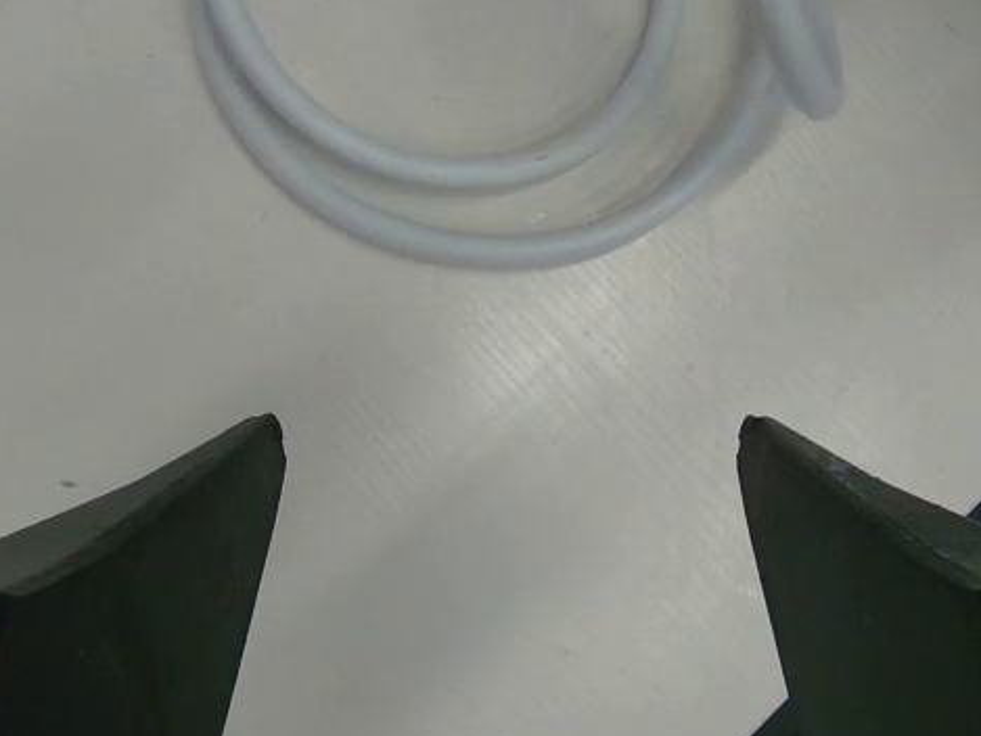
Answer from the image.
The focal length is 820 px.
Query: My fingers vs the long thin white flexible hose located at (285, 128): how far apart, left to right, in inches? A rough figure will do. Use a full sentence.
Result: The left-right offset of the long thin white flexible hose located at (285, 128) with respect to the end effector is 4 inches to the left.
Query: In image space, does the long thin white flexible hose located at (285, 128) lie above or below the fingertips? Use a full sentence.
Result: In the picture, the long thin white flexible hose located at (285, 128) is above the fingertips.
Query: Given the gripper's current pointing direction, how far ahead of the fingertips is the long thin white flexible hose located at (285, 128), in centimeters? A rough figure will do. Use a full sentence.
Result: The long thin white flexible hose located at (285, 128) lies ahead of the gripper tips, along the gripper axis, by 20 centimeters.
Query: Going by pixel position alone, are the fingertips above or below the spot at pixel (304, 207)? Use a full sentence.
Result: In the picture, the fingertips are below the spot at pixel (304, 207).
